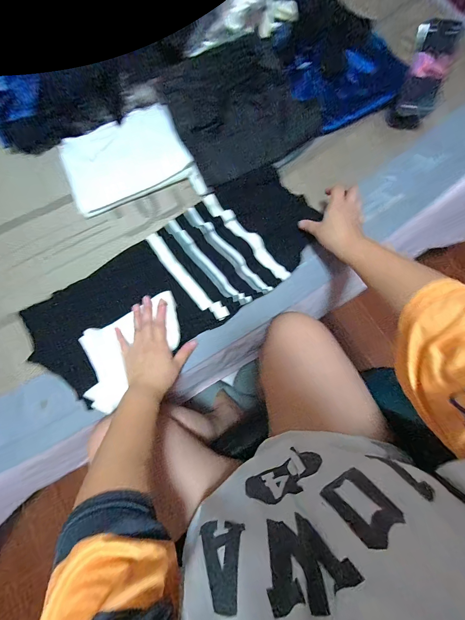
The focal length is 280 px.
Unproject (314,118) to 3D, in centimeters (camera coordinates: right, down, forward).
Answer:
(18.7, -43.4, 63.3)

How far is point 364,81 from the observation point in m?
0.63

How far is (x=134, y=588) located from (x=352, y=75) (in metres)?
0.95

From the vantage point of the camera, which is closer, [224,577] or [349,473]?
[224,577]

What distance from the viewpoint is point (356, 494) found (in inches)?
10.52

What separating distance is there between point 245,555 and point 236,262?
423 mm

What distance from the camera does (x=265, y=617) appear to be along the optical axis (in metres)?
0.21

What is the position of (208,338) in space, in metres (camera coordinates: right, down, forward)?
(-0.046, 0.055, 0.529)

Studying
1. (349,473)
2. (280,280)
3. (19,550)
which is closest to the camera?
(349,473)

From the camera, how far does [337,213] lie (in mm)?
472

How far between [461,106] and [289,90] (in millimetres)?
588

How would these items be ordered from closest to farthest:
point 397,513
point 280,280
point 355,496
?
point 397,513, point 355,496, point 280,280

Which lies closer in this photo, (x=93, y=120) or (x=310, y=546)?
(x=310, y=546)

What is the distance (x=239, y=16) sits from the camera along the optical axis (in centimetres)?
54.9

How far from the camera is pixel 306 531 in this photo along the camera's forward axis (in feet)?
0.88

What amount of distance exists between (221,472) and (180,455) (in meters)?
0.09

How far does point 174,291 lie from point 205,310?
76 mm

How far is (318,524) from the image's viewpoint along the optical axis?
267mm

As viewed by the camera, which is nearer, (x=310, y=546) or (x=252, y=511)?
(x=310, y=546)

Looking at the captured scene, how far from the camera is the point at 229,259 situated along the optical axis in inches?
21.37

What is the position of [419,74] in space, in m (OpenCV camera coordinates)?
(0.374, -0.471, 0.559)

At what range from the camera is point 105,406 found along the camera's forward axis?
0.47 m

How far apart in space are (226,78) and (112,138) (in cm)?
28.5
